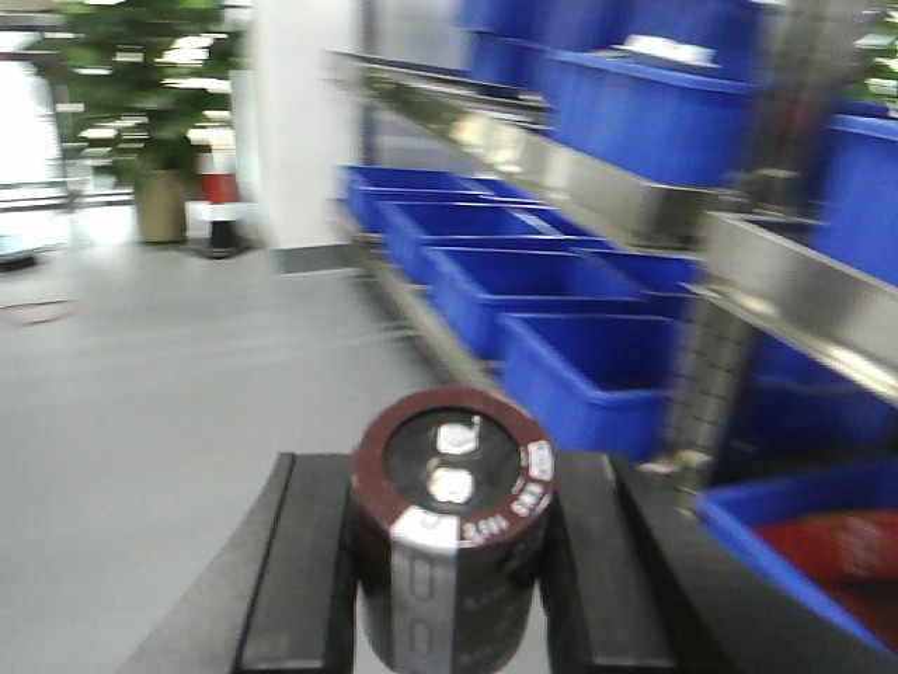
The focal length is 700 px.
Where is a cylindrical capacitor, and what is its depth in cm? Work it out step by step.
Location: (453, 469)
Opposite edges: (354, 530), (543, 530)
Size in pixels = 543 − 354 = 189 px
Actual size ≈ 2.6 cm
Distance from the camera = focal length × actual size / size in pixels = 700 × 2.6 / 189 = 9.6 cm
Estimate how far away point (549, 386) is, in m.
1.279
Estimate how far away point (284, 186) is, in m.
2.602
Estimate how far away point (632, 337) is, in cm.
151.7
